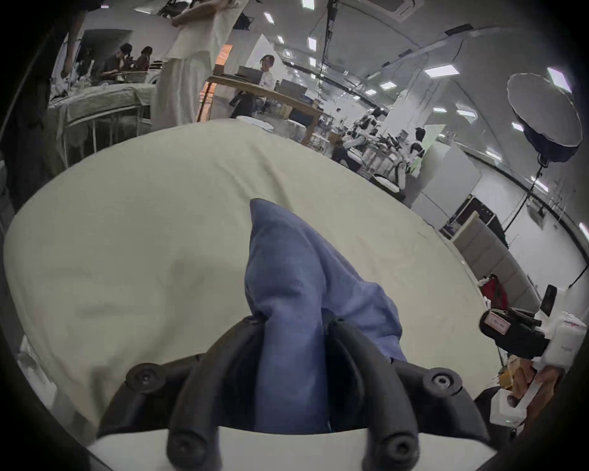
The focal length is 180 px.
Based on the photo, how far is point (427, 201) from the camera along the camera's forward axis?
2767mm

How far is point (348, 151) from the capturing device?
129.15 inches

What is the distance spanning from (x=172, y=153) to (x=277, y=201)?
0.936ft

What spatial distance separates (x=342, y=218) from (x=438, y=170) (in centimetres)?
337.9

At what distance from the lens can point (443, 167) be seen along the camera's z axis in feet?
7.643

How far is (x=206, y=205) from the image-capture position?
25.7 cm

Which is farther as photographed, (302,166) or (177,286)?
(302,166)

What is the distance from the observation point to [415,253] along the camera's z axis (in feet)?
1.667

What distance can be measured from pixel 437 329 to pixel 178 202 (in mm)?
558

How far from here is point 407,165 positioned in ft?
8.379

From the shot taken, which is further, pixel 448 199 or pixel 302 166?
pixel 448 199

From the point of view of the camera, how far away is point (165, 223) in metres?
0.196

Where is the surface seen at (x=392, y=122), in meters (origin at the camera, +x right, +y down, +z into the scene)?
(3.093, -3.592, 4.332)

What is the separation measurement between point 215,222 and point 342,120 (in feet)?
25.319

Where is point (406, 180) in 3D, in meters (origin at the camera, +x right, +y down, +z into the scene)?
(2.453, -1.201, 3.293)

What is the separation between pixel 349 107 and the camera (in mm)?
5788

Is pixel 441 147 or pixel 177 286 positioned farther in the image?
pixel 441 147

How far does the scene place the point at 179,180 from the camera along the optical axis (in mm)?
271

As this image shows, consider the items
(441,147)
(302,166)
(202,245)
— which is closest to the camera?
(202,245)

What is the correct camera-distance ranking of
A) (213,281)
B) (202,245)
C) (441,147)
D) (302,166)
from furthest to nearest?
(441,147)
(302,166)
(202,245)
(213,281)

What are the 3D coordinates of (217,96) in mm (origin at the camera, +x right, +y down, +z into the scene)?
(-2456, -4454, 4213)

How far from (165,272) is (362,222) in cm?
46.5

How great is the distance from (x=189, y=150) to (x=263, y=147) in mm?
300
